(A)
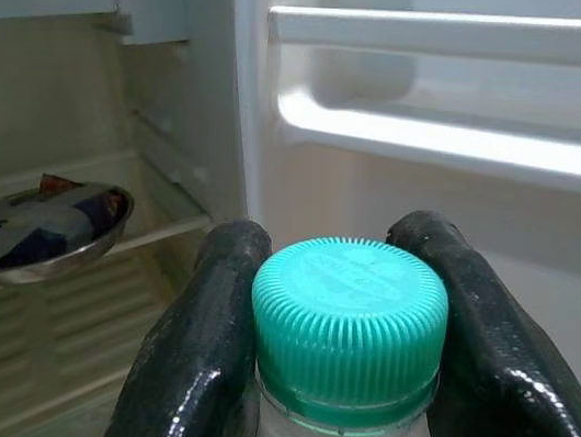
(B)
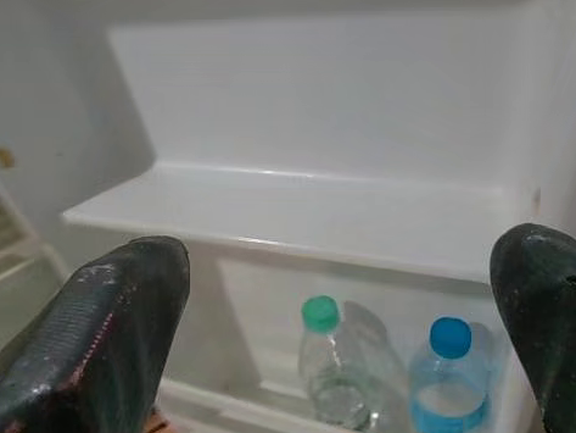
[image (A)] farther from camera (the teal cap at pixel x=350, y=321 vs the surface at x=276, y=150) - The surface at x=276, y=150
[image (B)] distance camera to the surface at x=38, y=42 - 0.356 m
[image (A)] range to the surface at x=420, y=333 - 0.061 m
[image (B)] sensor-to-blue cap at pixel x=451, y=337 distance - 0.333 m
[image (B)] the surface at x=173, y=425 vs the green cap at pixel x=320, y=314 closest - The green cap at pixel x=320, y=314
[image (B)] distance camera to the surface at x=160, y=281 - 0.086 m
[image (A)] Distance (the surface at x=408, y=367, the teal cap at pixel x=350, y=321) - 0.011 m
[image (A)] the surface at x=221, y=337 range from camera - 0.062 m
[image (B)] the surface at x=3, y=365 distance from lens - 0.062 m
